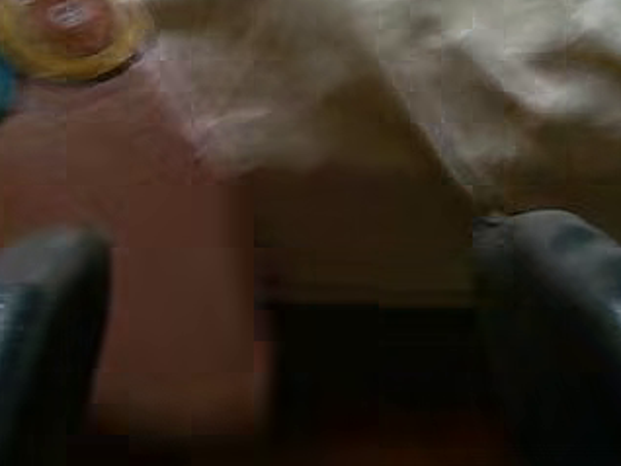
In camera coordinates, point (506, 178) has a depth of 477 millimeters.
In camera coordinates, point (577, 129) has a depth of 475 millimeters.
In camera coordinates, point (592, 131) has a depth of 480 millimeters.
In camera coordinates, point (538, 256) has a depth of 84 millimeters.
In camera coordinates, point (594, 145) has a depth of 487 millimeters.
In camera coordinates, point (276, 149) has a depth of 417 millimeters.
From point (61, 143) to point (538, 256) it is 327 millimeters.
The estimated depth of point (61, 143) from the camera is 373 millimeters.
